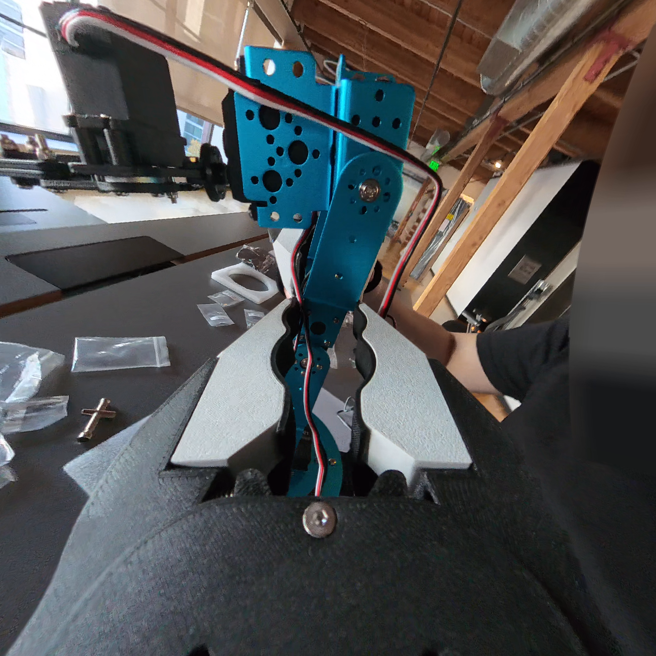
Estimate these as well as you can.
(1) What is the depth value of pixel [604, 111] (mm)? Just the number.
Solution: 3677
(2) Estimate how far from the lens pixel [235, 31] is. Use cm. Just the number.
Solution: 416.8
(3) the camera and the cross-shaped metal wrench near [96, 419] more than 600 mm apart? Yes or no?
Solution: No
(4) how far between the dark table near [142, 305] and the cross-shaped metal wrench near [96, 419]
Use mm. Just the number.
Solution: 213
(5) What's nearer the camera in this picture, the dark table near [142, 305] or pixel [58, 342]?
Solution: pixel [58, 342]
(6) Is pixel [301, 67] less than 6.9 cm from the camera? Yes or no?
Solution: No
